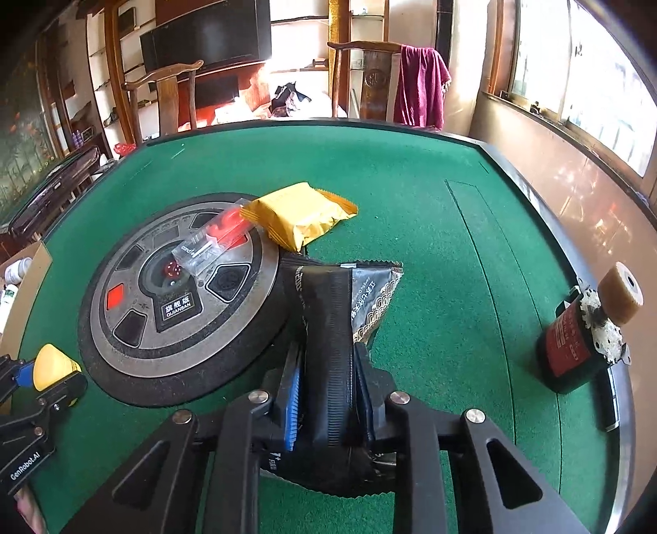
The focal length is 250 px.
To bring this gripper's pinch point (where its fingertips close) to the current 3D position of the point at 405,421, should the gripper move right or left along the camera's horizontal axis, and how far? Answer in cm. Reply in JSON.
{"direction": "right", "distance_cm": 2.4}

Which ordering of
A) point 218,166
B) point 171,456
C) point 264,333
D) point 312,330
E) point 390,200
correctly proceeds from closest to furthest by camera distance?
1. point 171,456
2. point 312,330
3. point 264,333
4. point 390,200
5. point 218,166

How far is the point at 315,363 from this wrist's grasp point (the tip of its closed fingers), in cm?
3.6

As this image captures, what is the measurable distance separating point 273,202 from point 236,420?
0.526 ft

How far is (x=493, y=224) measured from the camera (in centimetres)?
22.8

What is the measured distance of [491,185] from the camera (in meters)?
0.291

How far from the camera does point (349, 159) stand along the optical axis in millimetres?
312

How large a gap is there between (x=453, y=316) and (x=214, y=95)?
95.08 inches

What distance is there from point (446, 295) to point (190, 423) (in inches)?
6.80

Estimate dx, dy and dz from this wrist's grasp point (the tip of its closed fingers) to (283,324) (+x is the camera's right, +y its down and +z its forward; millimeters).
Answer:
(-27, -11, 27)

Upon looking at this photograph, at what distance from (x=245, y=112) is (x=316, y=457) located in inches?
82.32

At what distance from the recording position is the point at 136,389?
0.121 metres

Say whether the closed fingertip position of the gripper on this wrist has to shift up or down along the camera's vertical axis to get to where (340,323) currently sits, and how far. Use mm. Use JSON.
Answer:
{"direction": "up", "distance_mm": 20}

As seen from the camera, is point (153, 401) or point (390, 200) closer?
point (153, 401)

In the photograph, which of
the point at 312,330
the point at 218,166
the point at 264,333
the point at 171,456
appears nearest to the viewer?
the point at 171,456

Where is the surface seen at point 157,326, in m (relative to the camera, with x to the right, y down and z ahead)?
(-0.121, 0.031, 0.151)

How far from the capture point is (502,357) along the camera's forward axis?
13.5 cm

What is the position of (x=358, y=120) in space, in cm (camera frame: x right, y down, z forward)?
(6.9, -33.7, 43.8)

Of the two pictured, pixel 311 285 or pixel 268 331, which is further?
pixel 268 331

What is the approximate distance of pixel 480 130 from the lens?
1.243 meters

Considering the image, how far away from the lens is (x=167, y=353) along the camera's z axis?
0.459 feet

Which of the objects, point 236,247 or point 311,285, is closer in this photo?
point 311,285

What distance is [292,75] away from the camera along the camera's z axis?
4.907 ft

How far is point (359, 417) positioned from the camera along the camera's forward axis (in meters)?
0.080

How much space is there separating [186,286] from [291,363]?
125 mm

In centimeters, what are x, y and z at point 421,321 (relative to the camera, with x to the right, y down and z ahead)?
(6.4, 2.5, 15.6)

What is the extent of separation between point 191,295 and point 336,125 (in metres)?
0.430
